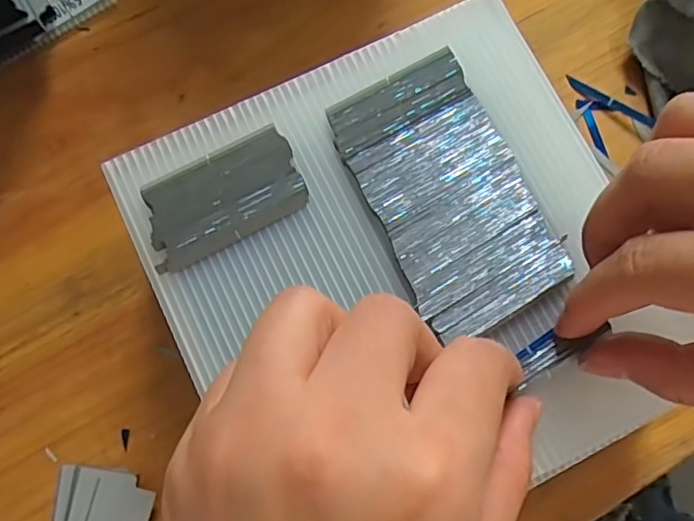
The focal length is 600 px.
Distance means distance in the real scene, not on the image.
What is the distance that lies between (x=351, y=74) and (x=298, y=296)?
0.104m

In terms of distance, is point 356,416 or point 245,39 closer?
point 356,416

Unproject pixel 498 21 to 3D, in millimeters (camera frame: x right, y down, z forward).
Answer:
(57, -90, 226)

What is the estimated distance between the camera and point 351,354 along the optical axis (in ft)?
0.470

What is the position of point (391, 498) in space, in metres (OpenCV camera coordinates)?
(0.009, 0.046, 0.116)

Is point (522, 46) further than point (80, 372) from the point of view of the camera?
No

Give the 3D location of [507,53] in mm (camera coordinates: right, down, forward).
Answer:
(60, -77, 224)

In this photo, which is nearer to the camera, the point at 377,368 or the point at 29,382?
the point at 377,368

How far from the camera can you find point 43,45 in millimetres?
282

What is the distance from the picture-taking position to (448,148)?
211 mm

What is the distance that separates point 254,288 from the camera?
0.673 ft

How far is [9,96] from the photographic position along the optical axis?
28.0cm

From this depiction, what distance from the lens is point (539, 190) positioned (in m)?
0.216

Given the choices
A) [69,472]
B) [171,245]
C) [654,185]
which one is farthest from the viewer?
[69,472]

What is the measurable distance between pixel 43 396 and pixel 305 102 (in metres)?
0.165

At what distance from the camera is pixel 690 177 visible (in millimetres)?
151

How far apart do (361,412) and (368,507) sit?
0.020m

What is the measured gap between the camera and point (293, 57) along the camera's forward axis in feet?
0.932

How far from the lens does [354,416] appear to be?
0.423ft

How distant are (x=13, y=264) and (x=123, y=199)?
0.091 m

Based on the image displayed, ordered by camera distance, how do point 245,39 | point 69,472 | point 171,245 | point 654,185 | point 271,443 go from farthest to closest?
point 245,39 → point 69,472 → point 171,245 → point 654,185 → point 271,443

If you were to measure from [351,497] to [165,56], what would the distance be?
0.770 feet

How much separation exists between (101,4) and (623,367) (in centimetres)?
27.5
